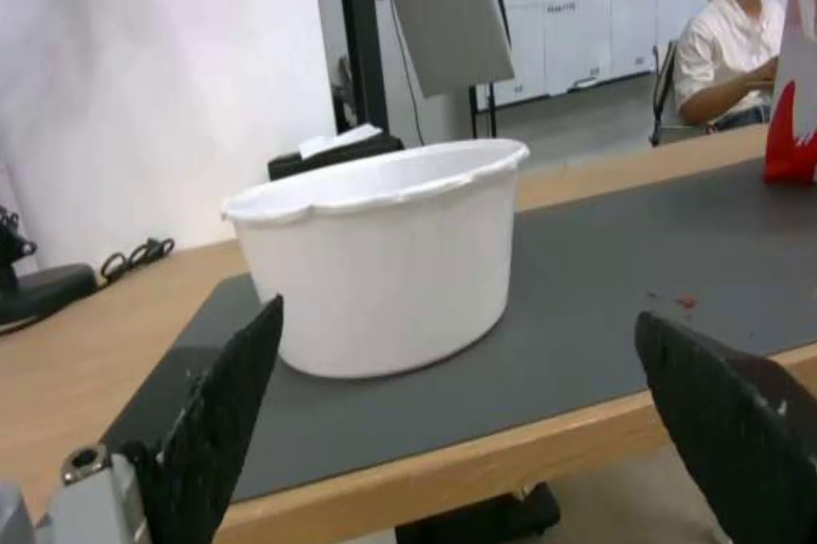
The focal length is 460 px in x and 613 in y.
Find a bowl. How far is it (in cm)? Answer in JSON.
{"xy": [384, 257], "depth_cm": 27.2}
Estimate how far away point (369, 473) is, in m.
0.24
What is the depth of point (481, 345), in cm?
33.0
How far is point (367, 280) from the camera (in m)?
0.28
